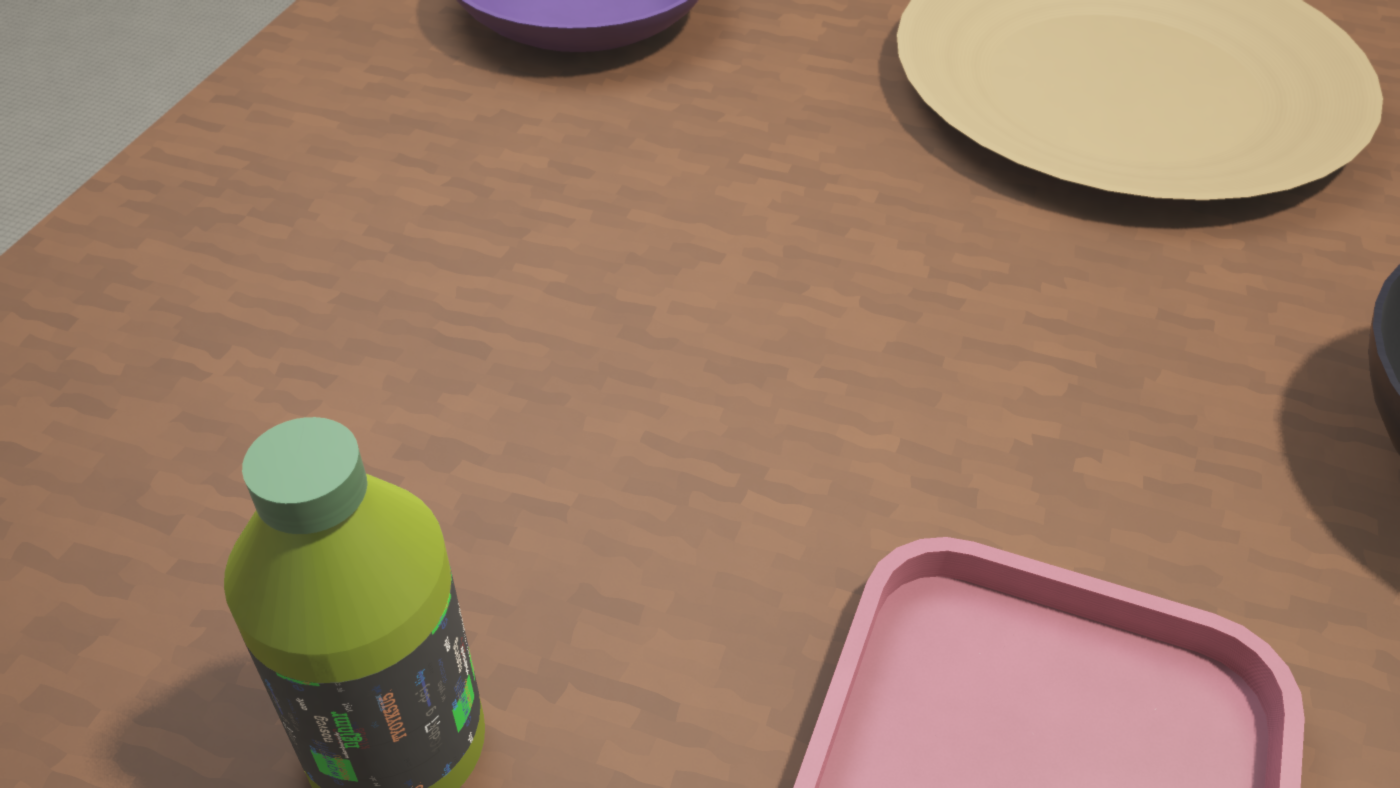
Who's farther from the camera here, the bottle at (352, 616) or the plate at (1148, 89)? The plate
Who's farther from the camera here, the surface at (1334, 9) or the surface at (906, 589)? The surface at (1334, 9)
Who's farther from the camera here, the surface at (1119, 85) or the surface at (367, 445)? The surface at (1119, 85)
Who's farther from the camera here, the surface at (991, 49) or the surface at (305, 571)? The surface at (991, 49)
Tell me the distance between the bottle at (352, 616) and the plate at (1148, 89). 0.568 m
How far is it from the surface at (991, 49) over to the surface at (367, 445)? 0.443 m
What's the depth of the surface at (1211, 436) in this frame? 0.541 m
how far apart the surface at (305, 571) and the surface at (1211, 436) 0.386 m
